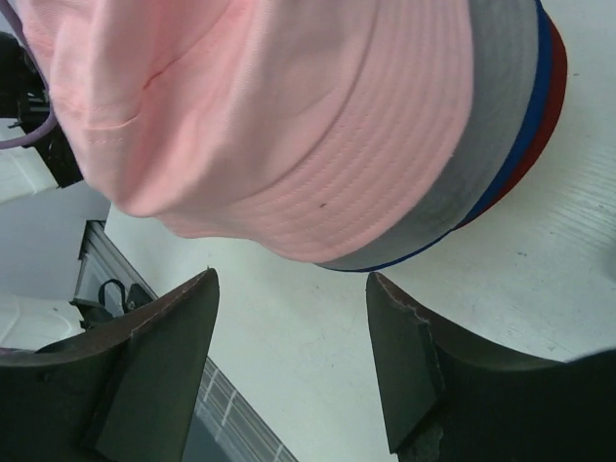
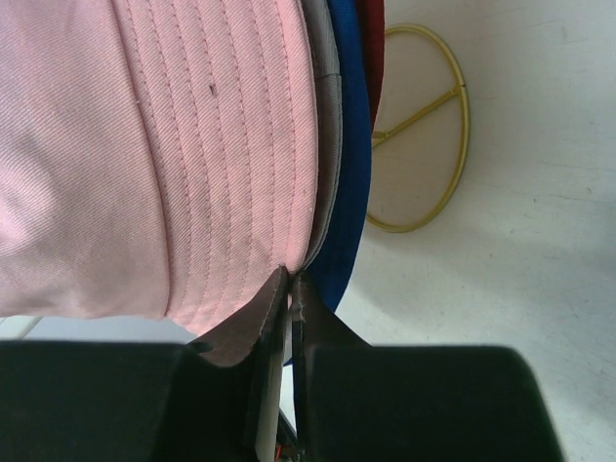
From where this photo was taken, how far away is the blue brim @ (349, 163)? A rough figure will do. About 13 centimeters
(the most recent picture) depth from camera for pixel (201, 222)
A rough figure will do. About 14 centimeters
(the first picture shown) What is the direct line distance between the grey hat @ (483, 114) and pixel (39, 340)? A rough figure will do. About 57 centimeters
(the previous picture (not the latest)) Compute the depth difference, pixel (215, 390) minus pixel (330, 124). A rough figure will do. About 40 centimeters
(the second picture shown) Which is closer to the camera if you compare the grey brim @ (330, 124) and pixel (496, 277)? The grey brim @ (330, 124)
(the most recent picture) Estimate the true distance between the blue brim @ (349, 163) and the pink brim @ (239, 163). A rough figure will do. About 4 centimeters
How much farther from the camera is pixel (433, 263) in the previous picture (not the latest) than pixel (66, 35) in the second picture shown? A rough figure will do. 26 centimeters
